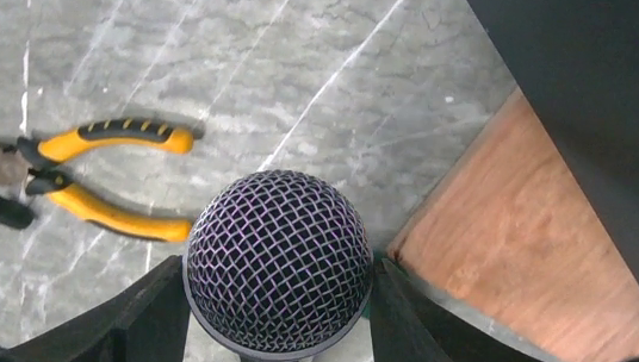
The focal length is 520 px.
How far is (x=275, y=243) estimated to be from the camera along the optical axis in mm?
124

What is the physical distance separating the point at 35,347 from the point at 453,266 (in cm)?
22.9

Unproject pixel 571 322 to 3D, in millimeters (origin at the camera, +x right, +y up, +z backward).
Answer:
(138, -78, -285)

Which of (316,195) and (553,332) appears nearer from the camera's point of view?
(316,195)

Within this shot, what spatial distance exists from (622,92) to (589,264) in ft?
0.414

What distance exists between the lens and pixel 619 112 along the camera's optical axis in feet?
0.596

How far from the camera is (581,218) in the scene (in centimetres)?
25.9

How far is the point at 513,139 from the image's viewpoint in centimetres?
24.8

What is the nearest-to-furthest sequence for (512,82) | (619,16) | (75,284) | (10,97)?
(619,16)
(512,82)
(10,97)
(75,284)

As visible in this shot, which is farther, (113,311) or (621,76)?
(621,76)

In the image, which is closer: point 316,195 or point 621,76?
point 316,195

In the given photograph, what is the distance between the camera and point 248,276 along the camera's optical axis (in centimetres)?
12.4

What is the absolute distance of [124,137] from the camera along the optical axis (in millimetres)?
257

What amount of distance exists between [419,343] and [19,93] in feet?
0.876

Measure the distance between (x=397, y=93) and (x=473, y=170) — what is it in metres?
0.053

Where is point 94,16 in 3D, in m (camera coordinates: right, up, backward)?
(-0.111, 0.081, -0.252)

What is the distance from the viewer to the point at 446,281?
281 mm

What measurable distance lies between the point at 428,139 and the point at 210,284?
0.544 ft

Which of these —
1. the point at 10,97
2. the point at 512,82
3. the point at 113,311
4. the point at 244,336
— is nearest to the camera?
the point at 113,311

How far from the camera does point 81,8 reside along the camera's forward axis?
251mm

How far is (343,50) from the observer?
0.249m

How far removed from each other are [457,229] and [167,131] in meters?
0.155

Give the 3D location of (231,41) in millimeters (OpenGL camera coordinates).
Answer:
(-43, 68, -251)
